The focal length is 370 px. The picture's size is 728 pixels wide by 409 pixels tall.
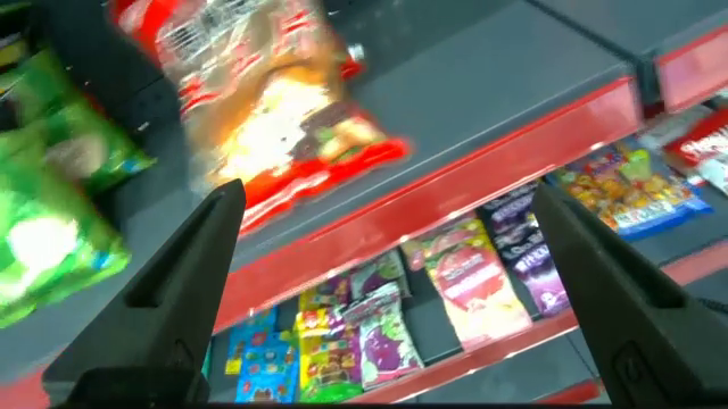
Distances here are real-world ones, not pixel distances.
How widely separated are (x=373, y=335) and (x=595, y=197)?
41.6 cm

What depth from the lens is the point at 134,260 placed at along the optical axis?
348mm

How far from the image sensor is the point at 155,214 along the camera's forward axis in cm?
38.1

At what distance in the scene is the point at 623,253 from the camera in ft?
0.309

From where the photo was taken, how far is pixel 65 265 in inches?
13.44

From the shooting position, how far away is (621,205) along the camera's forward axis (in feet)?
1.861

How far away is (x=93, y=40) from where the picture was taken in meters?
0.417

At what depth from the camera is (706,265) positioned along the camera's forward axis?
532 mm

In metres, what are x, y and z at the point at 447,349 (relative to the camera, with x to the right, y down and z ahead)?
(0.129, 0.214, 0.588)

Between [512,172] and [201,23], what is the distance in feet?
0.893

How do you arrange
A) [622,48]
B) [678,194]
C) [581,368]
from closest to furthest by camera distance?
[622,48] < [678,194] < [581,368]

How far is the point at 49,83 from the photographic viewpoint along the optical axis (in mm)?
386

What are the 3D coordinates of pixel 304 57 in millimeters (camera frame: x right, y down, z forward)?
(-45, -115, 276)

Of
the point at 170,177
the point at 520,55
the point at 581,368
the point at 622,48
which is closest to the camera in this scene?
the point at 622,48

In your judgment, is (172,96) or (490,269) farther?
(490,269)

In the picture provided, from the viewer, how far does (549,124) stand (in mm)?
250

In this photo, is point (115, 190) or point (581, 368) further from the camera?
point (581, 368)

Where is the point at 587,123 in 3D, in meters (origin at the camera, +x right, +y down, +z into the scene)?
(0.149, -0.061, 0.251)

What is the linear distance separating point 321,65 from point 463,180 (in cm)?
13.6

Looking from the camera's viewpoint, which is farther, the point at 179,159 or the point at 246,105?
the point at 179,159

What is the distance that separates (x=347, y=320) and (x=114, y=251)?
38.4cm

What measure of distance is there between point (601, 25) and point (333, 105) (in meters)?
0.204

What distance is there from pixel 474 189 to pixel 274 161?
0.146 m
